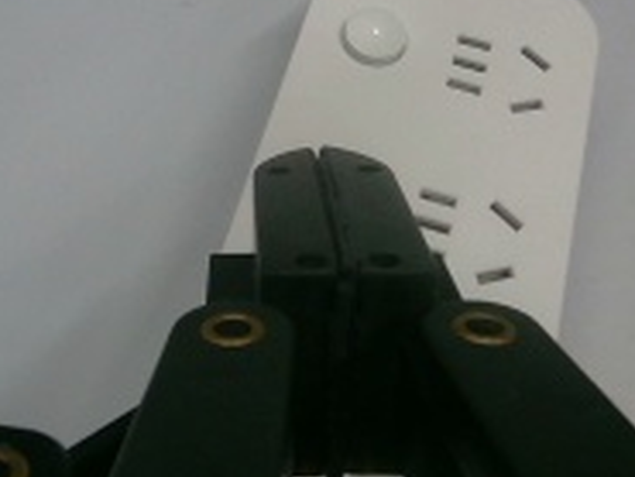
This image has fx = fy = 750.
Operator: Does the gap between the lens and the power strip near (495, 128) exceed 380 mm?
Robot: no
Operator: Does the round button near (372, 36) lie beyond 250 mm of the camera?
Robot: no
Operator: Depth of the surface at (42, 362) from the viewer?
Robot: 164 mm
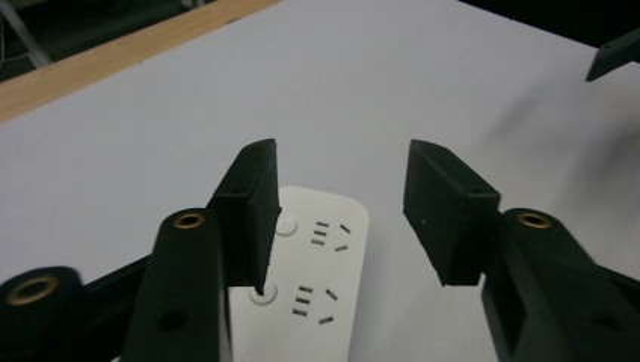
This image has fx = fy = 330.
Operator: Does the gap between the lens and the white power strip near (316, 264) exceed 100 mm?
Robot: yes
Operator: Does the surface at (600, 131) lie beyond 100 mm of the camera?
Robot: yes
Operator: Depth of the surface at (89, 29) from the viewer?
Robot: 1433 mm
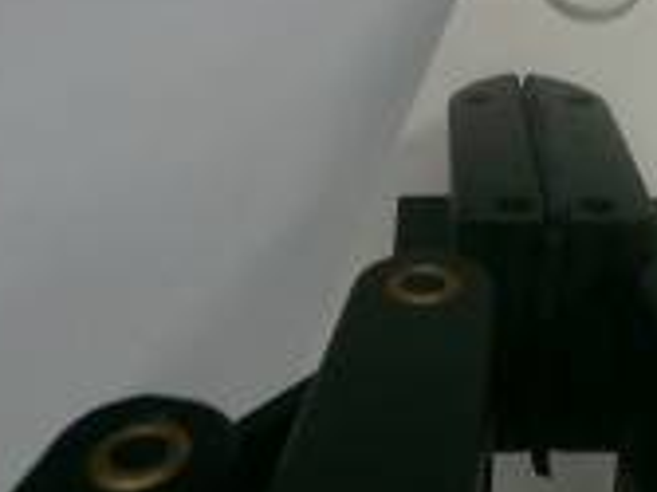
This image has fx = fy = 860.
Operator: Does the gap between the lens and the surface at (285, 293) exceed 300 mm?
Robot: no
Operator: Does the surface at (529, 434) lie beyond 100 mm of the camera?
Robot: no
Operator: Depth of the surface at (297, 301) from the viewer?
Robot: 140 mm
